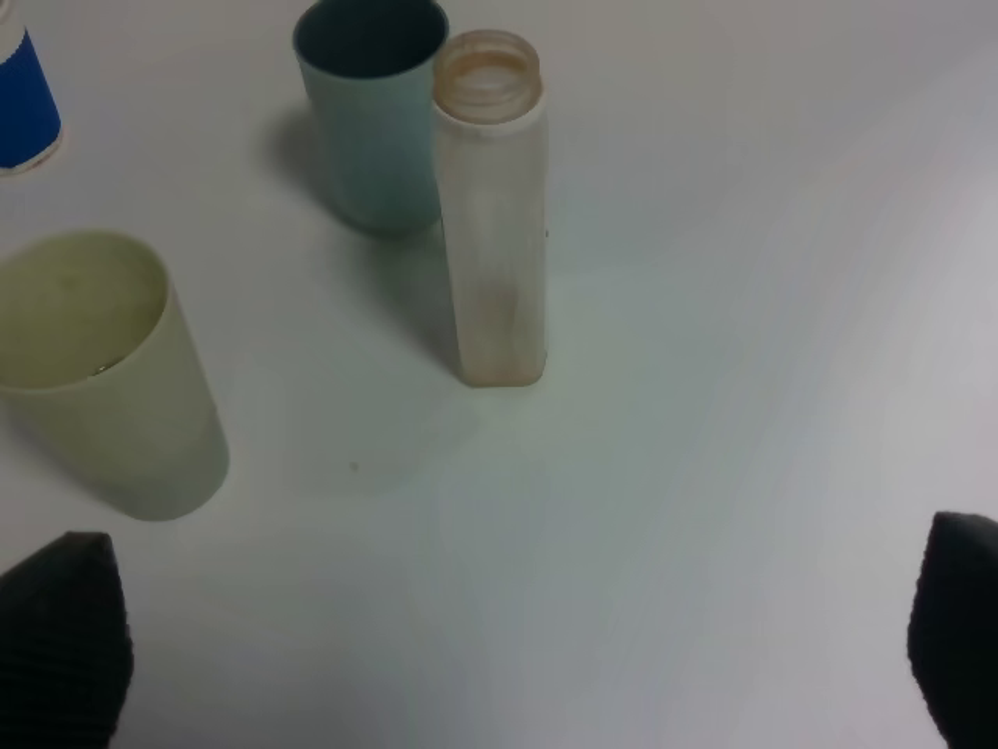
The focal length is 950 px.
Query: For my depth test, please say which of the bottle at pixel [490, 144] and the teal cup is the farther object.
Result: teal cup
Query: Do you know how wide the bottle at pixel [490, 144] is? (Unit: centimeters) Just the number.
Result: 3.7
Query: Next, the distance between the bottle at pixel [490, 144] and the teal cup at pixel [365, 53]. (Unit: centimeters) Just the number.
Result: 17.4
